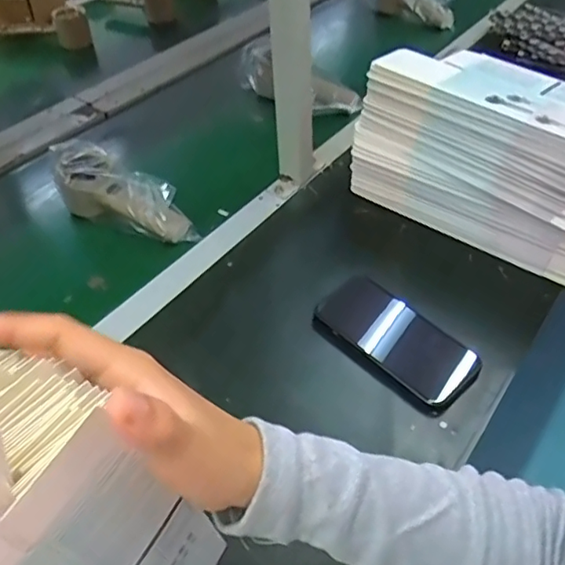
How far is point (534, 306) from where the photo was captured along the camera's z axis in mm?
595

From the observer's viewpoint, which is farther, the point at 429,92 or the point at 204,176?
the point at 204,176

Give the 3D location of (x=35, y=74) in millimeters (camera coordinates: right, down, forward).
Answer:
(-464, -390, 1098)

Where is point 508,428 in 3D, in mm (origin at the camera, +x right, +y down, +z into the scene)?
(728, 470, 1885)

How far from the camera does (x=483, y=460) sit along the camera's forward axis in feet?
6.209

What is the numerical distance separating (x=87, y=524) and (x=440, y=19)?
106.4 cm

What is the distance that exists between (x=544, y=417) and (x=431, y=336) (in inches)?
60.90

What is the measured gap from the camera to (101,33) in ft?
3.876

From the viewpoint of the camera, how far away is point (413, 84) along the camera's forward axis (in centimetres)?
57.1

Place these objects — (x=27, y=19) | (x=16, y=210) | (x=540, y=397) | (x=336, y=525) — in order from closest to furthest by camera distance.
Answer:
(x=336, y=525) → (x=16, y=210) → (x=27, y=19) → (x=540, y=397)

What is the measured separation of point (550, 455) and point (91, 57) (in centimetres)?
177.6

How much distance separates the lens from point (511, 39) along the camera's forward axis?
0.962m

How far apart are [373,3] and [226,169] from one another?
0.497m

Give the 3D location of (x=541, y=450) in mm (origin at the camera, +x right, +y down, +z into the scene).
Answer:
(845, 548, 1902)

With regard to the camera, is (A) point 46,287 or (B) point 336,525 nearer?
(B) point 336,525

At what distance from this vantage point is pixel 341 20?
1.169 meters

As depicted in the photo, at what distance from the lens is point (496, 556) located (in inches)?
12.14

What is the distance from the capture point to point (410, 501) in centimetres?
29.9

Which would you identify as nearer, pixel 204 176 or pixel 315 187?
pixel 315 187

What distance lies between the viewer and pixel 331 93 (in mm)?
826

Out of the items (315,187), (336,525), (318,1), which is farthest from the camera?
(318,1)

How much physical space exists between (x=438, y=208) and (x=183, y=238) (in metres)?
0.280

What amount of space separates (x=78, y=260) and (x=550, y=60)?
794mm
